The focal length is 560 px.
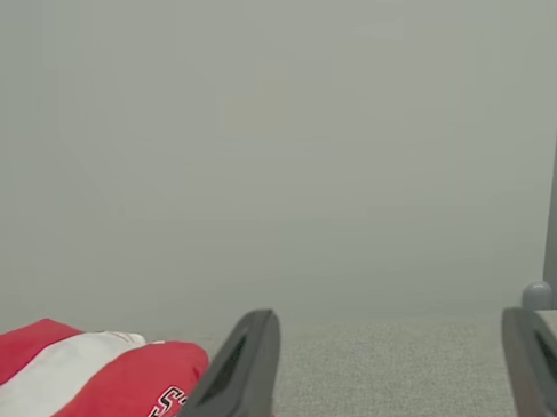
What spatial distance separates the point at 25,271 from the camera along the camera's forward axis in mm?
807

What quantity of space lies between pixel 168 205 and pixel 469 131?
1.252ft

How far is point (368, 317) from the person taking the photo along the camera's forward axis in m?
0.754

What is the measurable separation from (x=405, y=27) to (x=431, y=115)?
0.102 meters

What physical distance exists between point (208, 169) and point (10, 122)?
229mm

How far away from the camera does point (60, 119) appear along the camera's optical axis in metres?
0.734

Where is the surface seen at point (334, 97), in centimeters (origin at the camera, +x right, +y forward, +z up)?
(6.7, 67.9, 12.9)

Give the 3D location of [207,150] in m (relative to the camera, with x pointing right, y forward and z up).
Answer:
(-0.080, 0.721, 0.068)

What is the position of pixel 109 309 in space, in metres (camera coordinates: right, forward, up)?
(-0.224, 0.810, -0.138)

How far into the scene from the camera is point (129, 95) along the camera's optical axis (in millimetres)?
713

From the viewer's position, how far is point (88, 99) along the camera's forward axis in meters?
0.722

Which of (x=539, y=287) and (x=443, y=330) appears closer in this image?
(x=443, y=330)

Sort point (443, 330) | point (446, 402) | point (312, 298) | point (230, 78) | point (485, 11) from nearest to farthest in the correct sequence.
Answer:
point (446, 402) < point (443, 330) < point (485, 11) < point (230, 78) < point (312, 298)

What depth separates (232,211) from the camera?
2.429ft

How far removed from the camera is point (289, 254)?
0.747m

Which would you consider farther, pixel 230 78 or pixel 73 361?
pixel 230 78

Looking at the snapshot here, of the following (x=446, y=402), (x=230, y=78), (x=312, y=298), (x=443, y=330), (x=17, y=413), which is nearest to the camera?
(x=17, y=413)

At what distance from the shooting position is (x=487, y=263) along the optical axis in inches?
27.92

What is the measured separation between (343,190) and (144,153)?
240 mm

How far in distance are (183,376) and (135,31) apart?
1.590ft

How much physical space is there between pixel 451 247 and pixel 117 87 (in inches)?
17.33

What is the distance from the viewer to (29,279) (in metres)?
0.810
